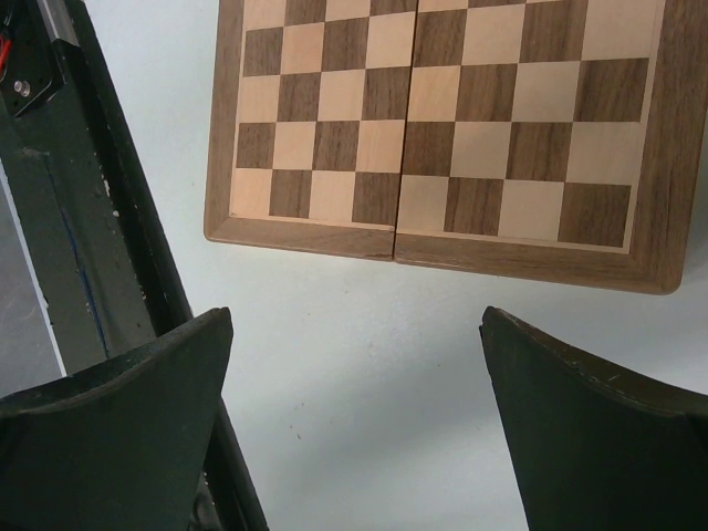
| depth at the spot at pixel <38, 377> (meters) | 0.413 |
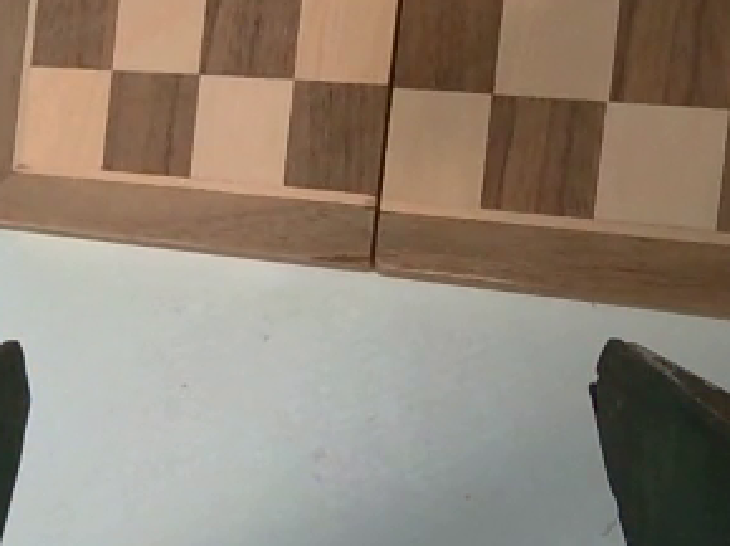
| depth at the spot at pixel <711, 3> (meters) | 0.246 |
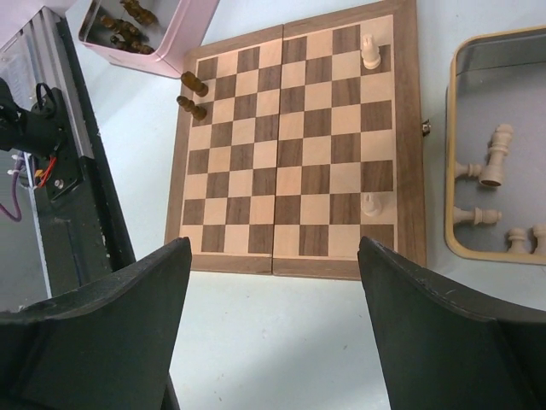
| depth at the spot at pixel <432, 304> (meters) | 0.079 |
